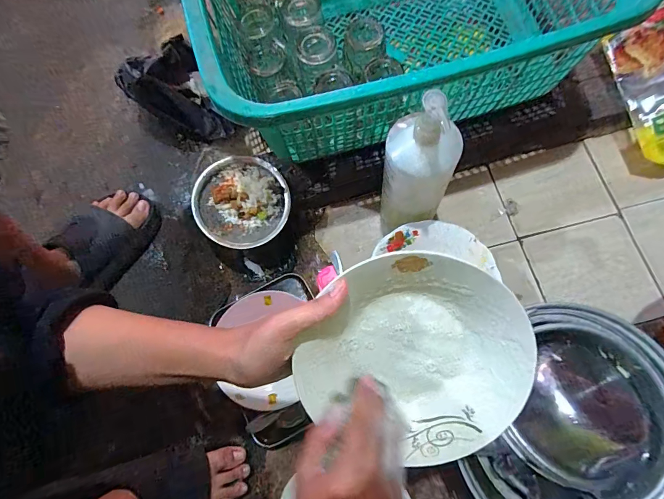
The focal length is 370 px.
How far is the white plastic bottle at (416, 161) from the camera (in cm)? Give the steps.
Edges: (428, 89), (418, 221)
True size ≈ 20.0 cm
Size in the image = √((428 − 418)² + (221 − 89)²) = 132 px
Distance from the camera = focal length × true size / size in the image = 370 × 20.0 / 132 = 56.1 cm
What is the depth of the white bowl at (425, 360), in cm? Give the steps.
Edges: (291, 359), (536, 359)
True size ≈ 22.2 cm
Size in the image = 536 − 291 = 245 px
Distance from the camera = focal length × true size / size in the image = 370 × 22.2 / 245 = 33.5 cm
